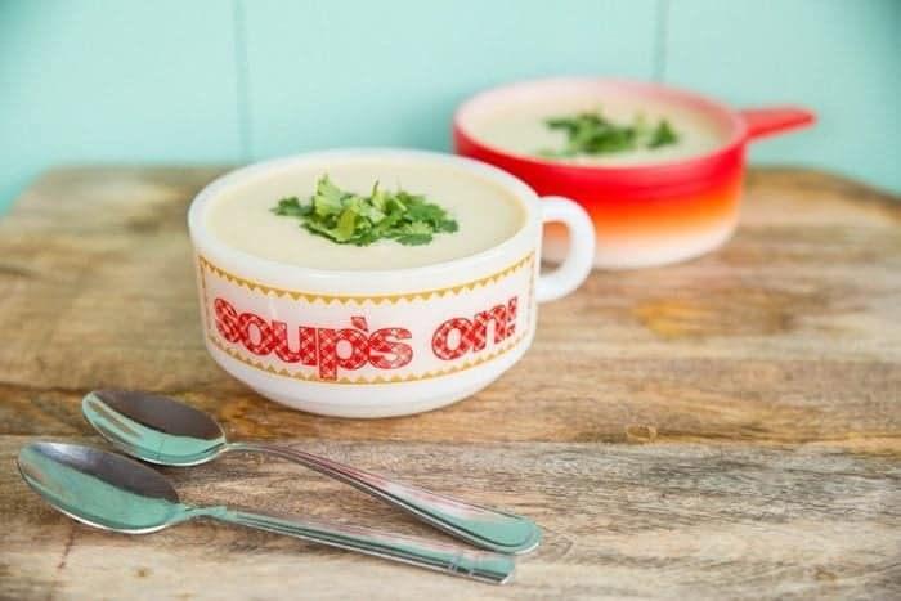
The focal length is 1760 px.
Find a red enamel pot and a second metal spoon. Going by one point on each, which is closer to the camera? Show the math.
Red enamel pot: at (633, 189), depth ~ 69.7 cm
Second metal spoon: at (209, 440), depth ~ 58.6 cm
Depths: 58.6 < 69.7
Closer to the camera: second metal spoon
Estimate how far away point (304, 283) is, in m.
0.574
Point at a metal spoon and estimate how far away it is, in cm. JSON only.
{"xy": [161, 508], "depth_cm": 55.2}
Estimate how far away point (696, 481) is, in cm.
57.7
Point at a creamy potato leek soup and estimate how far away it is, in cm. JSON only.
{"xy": [364, 215], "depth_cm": 60.7}
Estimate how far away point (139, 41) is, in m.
0.785
